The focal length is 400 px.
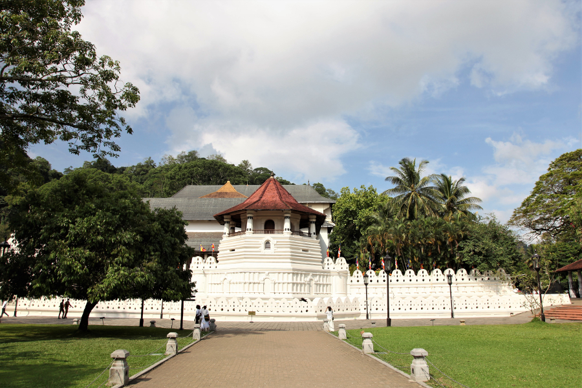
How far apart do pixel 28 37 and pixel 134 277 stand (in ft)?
26.4

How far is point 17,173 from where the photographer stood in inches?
626

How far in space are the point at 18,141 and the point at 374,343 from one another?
14.1m

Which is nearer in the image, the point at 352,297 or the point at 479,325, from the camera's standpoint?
the point at 479,325

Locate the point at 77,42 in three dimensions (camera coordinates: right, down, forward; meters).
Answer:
(-6.83, -4.86, 12.81)

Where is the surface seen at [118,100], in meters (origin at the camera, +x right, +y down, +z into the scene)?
(-6.15, -3.32, 14.21)

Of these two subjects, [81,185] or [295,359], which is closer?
[295,359]

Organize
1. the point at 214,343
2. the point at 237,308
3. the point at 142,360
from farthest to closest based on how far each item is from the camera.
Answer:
the point at 237,308
the point at 214,343
the point at 142,360

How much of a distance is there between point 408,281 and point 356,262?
50.4 feet

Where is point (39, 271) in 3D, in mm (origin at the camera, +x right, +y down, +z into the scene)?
(-8417, 2589, 13383)

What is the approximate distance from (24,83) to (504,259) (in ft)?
88.9

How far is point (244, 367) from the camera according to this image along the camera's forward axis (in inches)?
346

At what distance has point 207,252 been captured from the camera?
122 ft

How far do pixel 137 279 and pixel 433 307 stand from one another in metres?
17.4

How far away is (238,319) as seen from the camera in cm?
2105

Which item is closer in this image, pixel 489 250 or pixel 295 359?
pixel 295 359

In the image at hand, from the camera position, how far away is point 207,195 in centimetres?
5300

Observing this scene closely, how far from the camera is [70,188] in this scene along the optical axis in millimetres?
15492

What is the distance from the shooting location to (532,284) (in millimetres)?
21578

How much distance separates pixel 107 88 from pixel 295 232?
17027mm

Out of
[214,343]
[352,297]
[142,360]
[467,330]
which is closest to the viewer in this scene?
[142,360]

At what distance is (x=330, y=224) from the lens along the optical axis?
45.2m

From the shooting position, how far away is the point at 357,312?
897 inches
